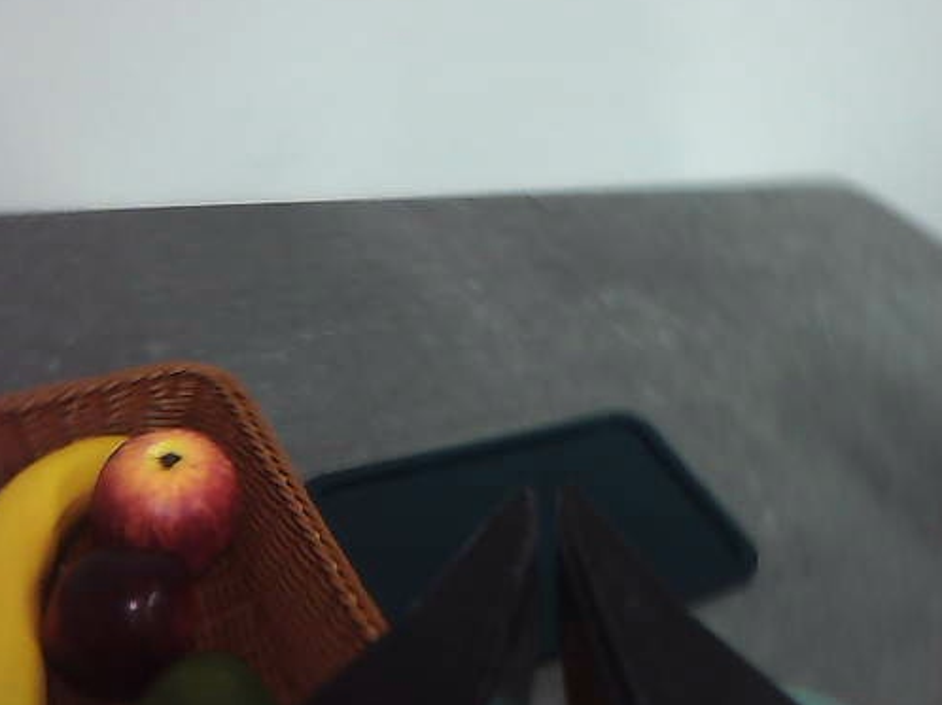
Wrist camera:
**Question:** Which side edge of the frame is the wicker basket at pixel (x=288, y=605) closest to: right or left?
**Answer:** left

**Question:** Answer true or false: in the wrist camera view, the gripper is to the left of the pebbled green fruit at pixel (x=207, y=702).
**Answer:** false

